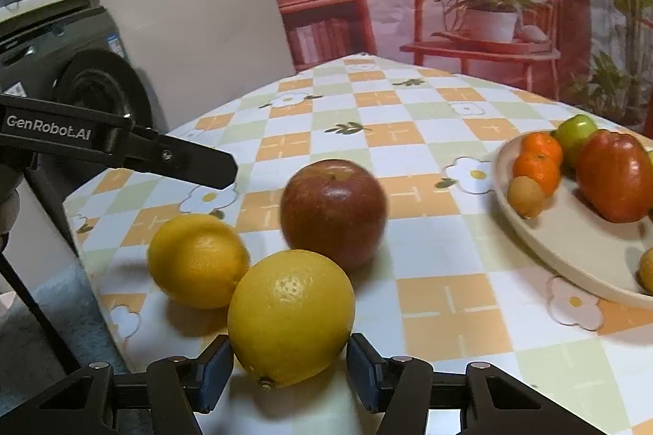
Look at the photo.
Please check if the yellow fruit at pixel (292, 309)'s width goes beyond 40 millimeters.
yes

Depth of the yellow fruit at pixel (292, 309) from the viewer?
approx. 120 millimeters

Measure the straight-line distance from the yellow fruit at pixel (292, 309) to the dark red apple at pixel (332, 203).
approx. 76 millimeters

